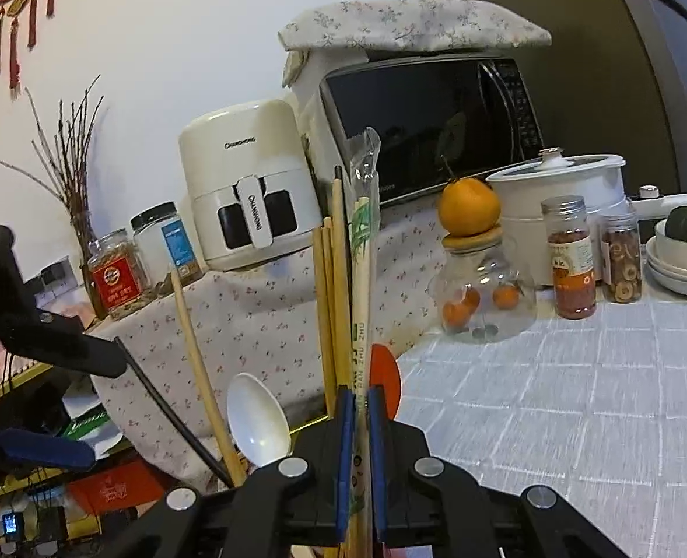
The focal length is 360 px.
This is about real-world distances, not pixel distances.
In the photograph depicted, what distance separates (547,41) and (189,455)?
1114mm

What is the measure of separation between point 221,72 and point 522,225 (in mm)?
794

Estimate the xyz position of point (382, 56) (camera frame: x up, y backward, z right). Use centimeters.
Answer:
(40.7, -56.0, 6.4)

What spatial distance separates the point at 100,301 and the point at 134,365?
2.252ft

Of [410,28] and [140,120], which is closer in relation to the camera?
[410,28]

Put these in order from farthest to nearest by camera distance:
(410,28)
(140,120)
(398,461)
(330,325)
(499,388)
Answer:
(140,120) > (410,28) > (499,388) > (330,325) > (398,461)

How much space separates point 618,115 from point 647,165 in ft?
0.440

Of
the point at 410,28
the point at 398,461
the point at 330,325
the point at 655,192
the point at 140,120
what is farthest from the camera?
the point at 140,120

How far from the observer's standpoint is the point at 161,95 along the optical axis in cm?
74.3

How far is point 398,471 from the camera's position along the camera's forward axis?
0.237 ft

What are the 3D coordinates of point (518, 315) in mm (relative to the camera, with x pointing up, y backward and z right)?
(-46, -444, 236)

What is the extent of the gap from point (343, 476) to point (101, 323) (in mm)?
714

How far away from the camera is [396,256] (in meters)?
0.655

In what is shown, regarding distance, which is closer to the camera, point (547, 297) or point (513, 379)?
point (513, 379)

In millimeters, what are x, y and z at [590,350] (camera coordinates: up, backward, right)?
(-72, -314, 265)

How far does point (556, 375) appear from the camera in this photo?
304mm

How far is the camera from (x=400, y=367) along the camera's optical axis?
43.3cm

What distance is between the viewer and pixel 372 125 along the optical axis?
56.7 centimetres

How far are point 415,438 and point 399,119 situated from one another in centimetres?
59.4

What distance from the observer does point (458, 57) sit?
0.597 meters

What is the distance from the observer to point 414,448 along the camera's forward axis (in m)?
0.080

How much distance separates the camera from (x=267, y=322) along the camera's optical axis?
2.009 ft

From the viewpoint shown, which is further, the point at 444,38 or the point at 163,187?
the point at 163,187
